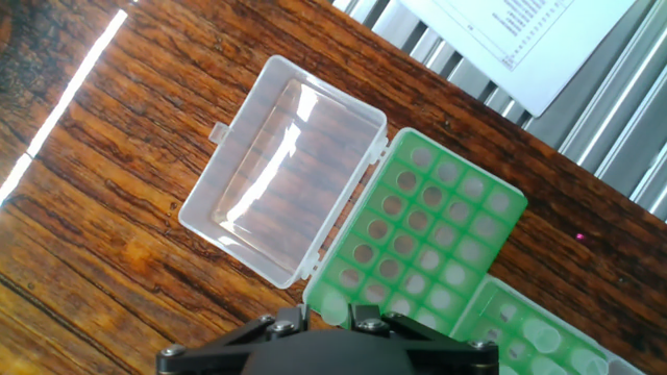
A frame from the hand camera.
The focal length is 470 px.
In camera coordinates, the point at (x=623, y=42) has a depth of 41.5 centimeters.
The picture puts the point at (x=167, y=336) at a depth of 41.1 centimeters.
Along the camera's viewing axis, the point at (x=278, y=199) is 35.3 centimeters out.
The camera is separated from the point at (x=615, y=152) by 41.9 centimeters.
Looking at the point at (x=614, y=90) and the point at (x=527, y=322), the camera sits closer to the point at (x=527, y=322).
